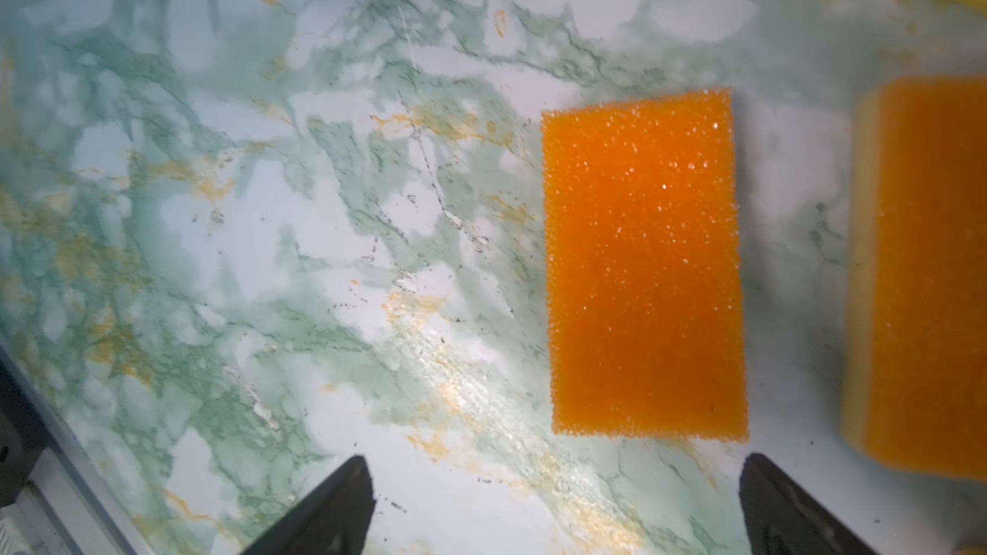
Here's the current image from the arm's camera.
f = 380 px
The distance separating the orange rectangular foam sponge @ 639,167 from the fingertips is 0.10m.
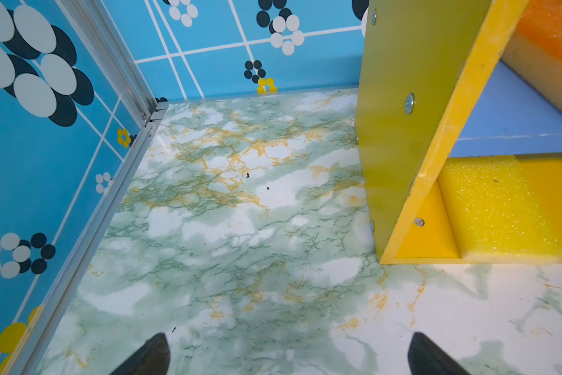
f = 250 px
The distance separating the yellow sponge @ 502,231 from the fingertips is 0.23m.
